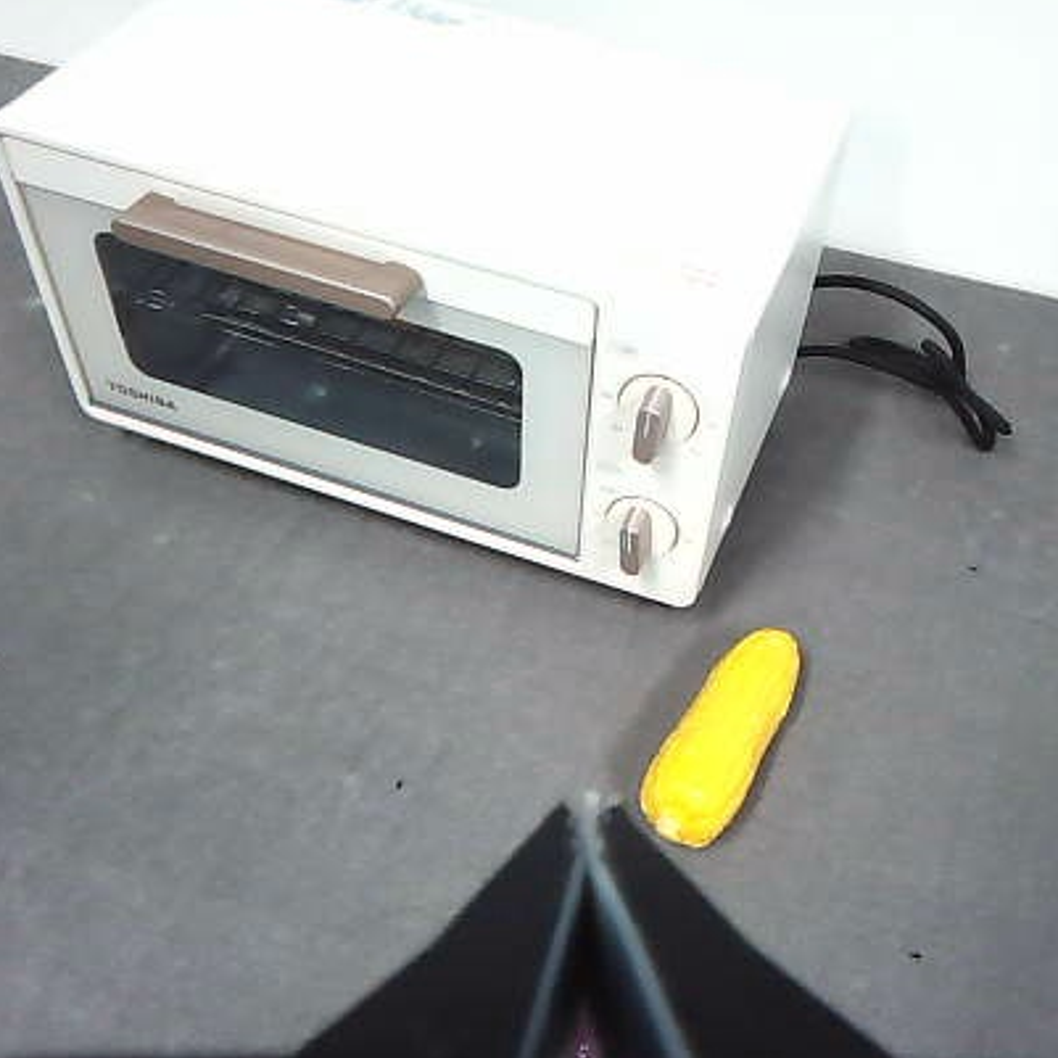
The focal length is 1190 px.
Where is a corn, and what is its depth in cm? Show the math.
Location: (708, 763)
Edges: (687, 715), (763, 753)
Apparent span = sqrt((763 - 687)^2 + (753 - 715)^2) = 85 px
Real span: about 3.9 cm
Depth = focal length * real span / apparent span = 1190 * 3.9 / 85 = 54.6 cm
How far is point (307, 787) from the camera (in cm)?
55.8
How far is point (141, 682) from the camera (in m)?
0.59
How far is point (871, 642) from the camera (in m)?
0.65
